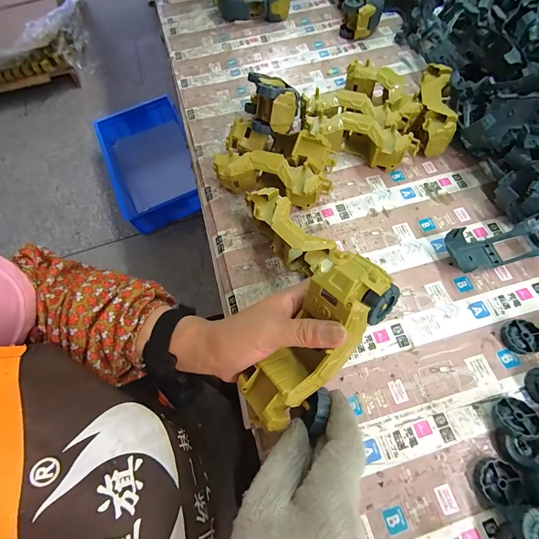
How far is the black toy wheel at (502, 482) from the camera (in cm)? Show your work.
Edge pixels: (473, 482), (522, 482)
Physical size ≈ 4.8 cm
Apparent size = 522 − 473 = 49 px
Focal length ≈ 290 px
Distance from the camera = focal length × physical size / apparent size = 290 × 4.8 / 49 = 28.4 cm
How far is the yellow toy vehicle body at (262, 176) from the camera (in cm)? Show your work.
Edge pixels: (213, 163), (329, 188)
Physical size ≈ 17.8 cm
Apparent size = √((329 − 213)² + (188 − 163)²) = 119 px
Distance from the camera = focal length × physical size / apparent size = 290 × 17.8 / 119 = 43.4 cm
